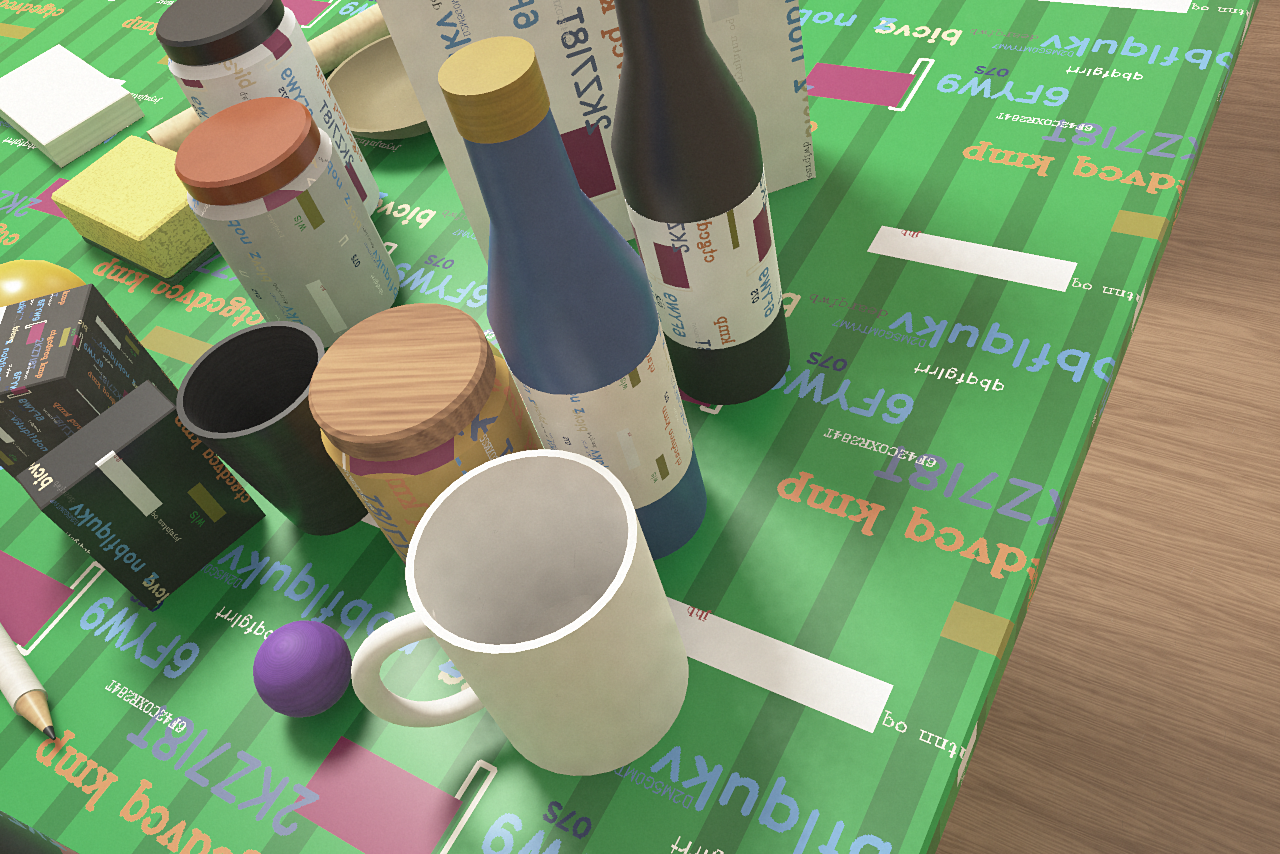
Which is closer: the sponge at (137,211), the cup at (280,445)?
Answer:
The cup sits closer.
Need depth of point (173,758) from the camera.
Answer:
The depth is 0.461 metres.
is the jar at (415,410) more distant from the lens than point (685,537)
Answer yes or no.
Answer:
No.
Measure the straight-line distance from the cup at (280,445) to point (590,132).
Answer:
0.227 metres
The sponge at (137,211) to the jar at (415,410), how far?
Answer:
roughly 0.374 metres
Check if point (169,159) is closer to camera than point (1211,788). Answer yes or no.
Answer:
Yes.
